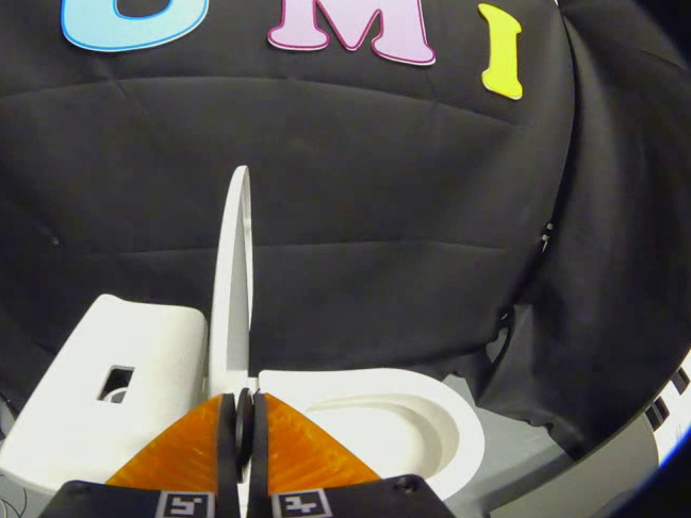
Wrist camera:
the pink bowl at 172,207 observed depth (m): no pink bowl visible
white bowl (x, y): 407,424
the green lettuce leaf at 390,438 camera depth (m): not in the image
